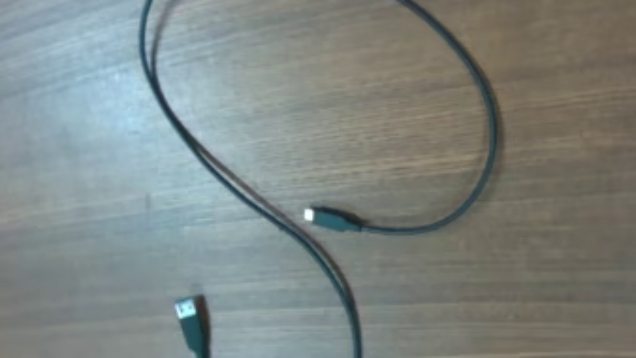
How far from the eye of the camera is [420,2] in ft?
1.232

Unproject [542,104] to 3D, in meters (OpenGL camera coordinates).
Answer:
(0.134, 0.044, -0.359)

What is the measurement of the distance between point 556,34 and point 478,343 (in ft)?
0.642

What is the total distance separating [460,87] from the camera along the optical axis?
0.373 metres

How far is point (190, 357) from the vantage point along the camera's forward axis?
17.99 inches

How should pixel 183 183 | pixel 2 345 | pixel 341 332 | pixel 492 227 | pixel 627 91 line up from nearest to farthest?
1. pixel 627 91
2. pixel 492 227
3. pixel 341 332
4. pixel 183 183
5. pixel 2 345

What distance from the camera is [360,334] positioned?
1.351ft

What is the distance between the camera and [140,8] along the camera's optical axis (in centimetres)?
44.0

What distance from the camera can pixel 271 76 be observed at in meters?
0.412

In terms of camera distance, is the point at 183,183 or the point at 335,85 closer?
the point at 335,85

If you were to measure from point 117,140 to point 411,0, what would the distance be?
23.7cm

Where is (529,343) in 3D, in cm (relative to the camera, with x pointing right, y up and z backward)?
(13.2, -10.2, -37.7)

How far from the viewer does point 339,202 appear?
0.406m

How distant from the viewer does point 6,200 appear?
49.8 cm

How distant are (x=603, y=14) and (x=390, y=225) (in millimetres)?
178

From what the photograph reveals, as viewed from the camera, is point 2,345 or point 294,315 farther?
point 2,345

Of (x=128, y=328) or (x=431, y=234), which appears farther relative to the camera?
(x=128, y=328)

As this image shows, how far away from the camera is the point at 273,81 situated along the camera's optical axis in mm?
412

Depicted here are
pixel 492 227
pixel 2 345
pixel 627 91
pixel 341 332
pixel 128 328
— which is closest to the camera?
pixel 627 91

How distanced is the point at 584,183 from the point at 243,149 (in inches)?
8.69

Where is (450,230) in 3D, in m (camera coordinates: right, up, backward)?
(0.084, -0.033, -0.385)

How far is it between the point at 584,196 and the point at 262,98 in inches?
8.43

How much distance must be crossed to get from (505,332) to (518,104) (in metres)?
0.142
